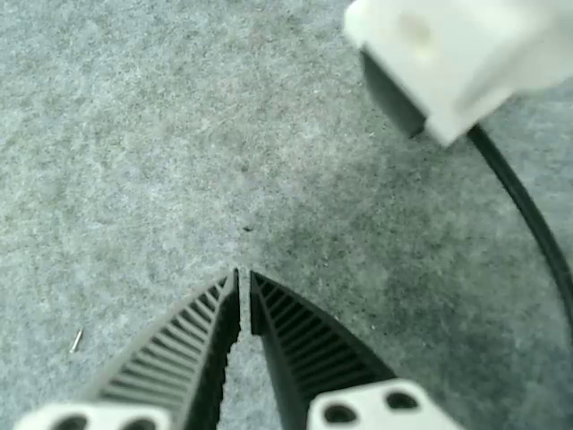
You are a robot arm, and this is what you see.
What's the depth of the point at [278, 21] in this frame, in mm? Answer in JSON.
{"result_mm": 159}
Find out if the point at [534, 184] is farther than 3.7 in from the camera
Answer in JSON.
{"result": true}
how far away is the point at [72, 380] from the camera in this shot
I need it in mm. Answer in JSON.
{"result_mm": 158}
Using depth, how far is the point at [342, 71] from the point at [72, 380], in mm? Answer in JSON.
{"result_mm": 157}
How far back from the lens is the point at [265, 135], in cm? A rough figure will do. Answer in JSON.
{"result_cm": 15}
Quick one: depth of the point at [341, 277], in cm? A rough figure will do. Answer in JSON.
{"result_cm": 14}
